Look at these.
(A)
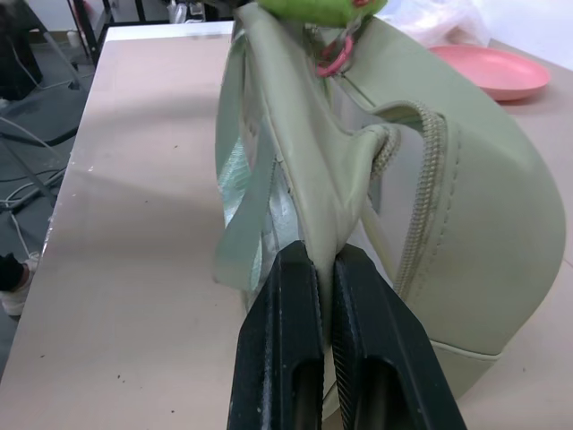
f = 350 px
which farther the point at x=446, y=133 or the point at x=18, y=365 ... the point at x=18, y=365
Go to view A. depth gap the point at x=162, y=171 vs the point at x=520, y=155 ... 258 millimeters
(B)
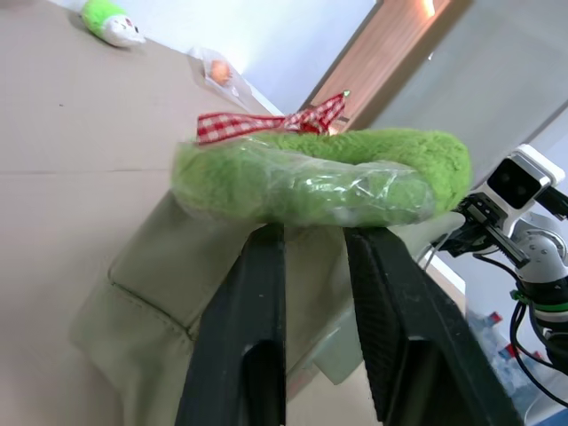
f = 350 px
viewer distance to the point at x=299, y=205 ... 77 millimeters
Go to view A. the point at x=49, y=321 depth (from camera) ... 225 millimeters
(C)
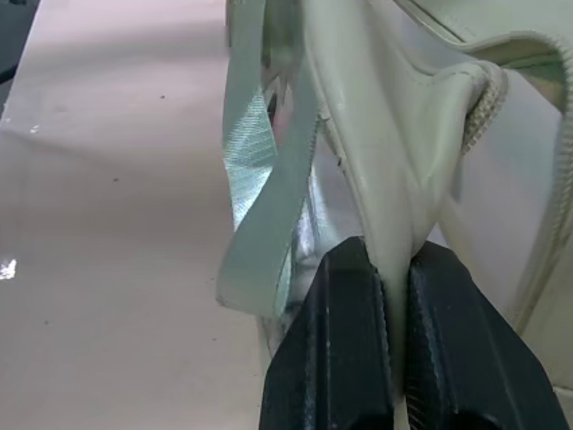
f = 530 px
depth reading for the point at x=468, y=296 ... 72 millimeters
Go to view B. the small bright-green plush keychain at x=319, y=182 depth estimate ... 77 millimeters
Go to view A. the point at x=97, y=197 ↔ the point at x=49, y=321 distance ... 127 millimeters
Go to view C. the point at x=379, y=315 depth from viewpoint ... 69 millimeters
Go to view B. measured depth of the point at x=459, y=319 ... 62 millimeters
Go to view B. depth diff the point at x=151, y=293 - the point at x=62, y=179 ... -141 millimeters
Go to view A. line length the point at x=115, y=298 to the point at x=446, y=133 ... 229 millimeters
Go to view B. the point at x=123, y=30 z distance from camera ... 518 millimeters
